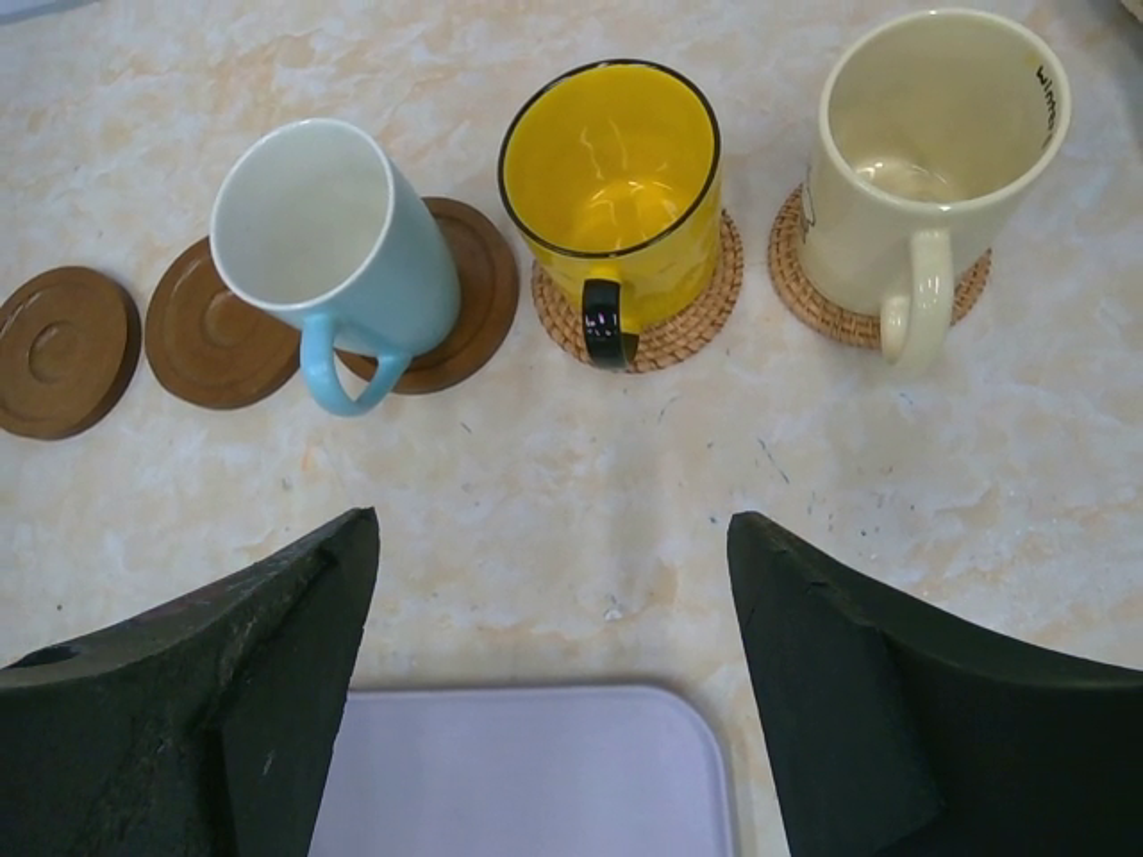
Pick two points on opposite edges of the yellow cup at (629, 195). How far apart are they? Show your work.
True size ≈ 11.1 cm
Opposite edges: (562, 77), (690, 302)
Size in pixels = √((690 − 562)² + (302 − 77)²) = 259 px
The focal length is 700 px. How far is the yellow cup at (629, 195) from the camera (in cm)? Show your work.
Depth = focal length × true size ÷ size in pixels = 700 × 11.1 ÷ 259 = 30.0 cm
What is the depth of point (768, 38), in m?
0.373
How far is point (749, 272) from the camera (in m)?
0.345
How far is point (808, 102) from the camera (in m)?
0.359
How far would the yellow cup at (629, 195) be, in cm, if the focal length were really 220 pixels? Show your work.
Depth = focal length × true size ÷ size in pixels = 220 × 11.1 ÷ 259 = 9.4 cm
